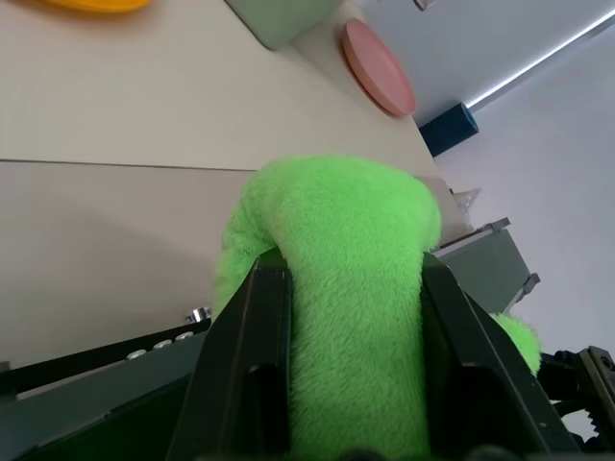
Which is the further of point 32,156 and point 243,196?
point 32,156

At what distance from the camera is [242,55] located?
1.271 ft

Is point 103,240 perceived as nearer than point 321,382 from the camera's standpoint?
No

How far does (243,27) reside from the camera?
0.409m

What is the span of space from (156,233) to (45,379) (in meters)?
0.128

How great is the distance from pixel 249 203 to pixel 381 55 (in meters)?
0.686

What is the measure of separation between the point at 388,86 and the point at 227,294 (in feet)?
2.139

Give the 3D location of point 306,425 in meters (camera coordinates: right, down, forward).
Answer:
(0.000, 0.032, 0.063)

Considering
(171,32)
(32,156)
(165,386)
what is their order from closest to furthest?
(165,386), (32,156), (171,32)

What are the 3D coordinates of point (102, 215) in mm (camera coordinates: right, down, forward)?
(-116, -9, 211)

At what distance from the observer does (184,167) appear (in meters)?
0.270

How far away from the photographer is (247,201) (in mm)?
102

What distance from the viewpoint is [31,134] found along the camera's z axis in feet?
0.660

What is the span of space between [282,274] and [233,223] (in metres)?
0.040

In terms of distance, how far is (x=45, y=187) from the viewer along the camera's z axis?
19.6 cm

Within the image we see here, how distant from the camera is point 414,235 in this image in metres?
0.079

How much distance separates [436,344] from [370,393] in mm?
14

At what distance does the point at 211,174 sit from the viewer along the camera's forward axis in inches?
11.26

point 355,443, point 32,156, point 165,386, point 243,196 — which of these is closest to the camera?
point 355,443

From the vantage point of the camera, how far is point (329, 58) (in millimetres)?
551

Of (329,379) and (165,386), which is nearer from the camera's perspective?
(329,379)

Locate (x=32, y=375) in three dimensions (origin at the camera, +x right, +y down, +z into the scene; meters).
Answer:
(-0.081, 0.042, 0.110)

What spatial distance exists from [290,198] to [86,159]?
0.187 meters
